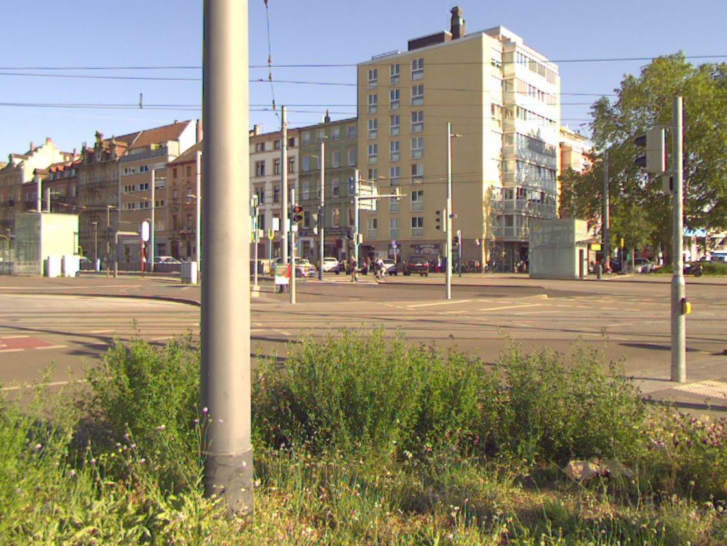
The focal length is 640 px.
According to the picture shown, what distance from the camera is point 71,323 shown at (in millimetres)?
13228

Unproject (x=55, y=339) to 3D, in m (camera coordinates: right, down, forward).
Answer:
(-5.45, 1.12, 10.97)

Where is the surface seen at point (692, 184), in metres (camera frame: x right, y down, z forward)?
(34.74, -9.11, 70.32)

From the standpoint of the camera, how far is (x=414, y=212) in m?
68.5

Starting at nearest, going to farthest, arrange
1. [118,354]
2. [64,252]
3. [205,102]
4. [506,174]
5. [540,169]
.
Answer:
[205,102], [118,354], [64,252], [506,174], [540,169]

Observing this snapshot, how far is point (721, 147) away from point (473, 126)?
21.1 metres

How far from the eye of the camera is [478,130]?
209 ft

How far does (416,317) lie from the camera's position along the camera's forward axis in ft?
49.2

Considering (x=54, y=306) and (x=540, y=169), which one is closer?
(x=54, y=306)

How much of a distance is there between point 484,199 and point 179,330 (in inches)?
2456

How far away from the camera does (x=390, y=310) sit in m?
17.3

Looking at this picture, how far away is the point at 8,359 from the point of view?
8.78 m

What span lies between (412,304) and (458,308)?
5.53 ft

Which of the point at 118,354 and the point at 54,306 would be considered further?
the point at 54,306

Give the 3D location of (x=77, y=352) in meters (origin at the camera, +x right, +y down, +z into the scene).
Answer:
(-4.31, 1.16, 9.37)

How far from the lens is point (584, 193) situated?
61.2 metres

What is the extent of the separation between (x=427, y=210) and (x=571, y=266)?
2268cm

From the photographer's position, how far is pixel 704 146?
207 ft

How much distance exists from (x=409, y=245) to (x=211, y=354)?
59881mm

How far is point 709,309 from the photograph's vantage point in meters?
18.4

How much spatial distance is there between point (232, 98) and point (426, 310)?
1417cm

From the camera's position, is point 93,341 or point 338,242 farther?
point 338,242

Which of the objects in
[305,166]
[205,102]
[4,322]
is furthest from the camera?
[305,166]
